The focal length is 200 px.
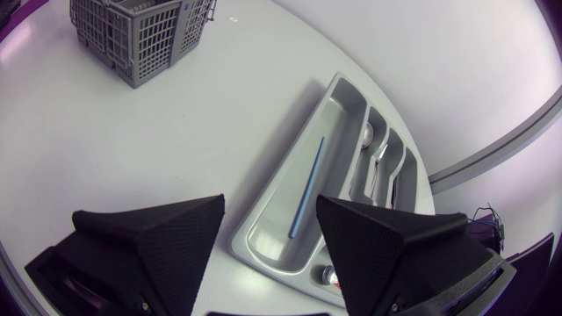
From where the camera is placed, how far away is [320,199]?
0.106 meters

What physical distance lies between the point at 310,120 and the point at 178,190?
18.3cm

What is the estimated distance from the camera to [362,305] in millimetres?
52

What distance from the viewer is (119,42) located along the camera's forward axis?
147mm

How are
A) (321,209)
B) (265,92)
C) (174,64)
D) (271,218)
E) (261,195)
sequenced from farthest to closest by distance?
(265,92) → (174,64) → (271,218) → (261,195) → (321,209)

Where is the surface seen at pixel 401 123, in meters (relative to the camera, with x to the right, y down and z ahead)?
(0.429, -0.082, 0.565)

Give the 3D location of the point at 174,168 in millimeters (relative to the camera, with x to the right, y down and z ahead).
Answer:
(-110, 24, 203)

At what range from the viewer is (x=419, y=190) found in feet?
1.475

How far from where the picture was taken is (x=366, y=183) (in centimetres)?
30.3

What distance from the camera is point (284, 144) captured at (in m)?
0.291

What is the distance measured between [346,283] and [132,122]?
0.256 m

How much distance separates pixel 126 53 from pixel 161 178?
0.491ft

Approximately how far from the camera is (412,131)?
67.5 cm

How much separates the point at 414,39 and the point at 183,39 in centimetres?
63.8

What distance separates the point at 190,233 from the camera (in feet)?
0.224

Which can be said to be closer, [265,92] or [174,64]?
[174,64]

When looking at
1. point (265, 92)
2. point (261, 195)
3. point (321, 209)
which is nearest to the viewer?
point (321, 209)

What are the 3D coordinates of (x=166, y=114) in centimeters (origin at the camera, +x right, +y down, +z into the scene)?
(-13.4, -4.2, 22.4)

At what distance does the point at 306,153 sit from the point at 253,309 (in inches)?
9.03

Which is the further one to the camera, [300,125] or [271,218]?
[300,125]

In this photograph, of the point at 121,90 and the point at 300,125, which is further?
the point at 300,125

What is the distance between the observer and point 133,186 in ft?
0.562

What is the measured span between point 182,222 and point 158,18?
21.6cm
